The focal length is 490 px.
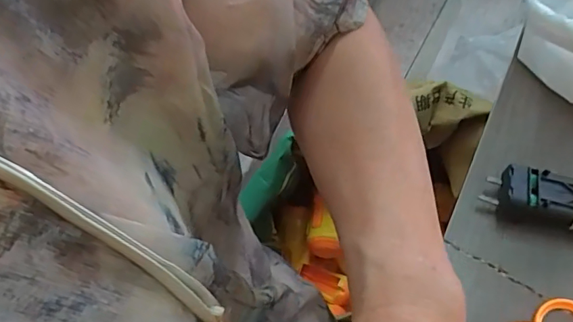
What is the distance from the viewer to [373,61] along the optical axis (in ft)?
0.87

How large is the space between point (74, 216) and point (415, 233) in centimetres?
14.8

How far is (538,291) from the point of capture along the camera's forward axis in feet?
0.94

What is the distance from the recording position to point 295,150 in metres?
0.57

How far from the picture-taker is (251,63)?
255mm

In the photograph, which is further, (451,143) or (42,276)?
(451,143)

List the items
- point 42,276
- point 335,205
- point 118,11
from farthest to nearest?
point 335,205 > point 118,11 > point 42,276

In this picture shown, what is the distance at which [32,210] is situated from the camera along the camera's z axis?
16.8 cm

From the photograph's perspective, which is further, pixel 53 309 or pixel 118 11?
pixel 118 11

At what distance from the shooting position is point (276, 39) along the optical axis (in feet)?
0.79

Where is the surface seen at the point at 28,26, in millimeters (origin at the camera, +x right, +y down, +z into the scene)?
(-89, -47, 175)

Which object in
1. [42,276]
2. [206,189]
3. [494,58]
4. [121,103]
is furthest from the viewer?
[494,58]

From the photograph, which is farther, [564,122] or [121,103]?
[564,122]

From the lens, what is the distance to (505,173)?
1.035ft

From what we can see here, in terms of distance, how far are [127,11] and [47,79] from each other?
0.04m

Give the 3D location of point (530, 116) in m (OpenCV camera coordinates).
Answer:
(0.181, -0.033, 0.352)

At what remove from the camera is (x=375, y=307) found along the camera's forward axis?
0.21 metres

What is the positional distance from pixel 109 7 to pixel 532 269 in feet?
0.90

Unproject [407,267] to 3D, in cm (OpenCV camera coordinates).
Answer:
(5.5, 4.9, 21.8)

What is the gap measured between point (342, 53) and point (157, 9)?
0.360 feet

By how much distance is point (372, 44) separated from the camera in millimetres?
267

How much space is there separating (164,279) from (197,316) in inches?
1.48
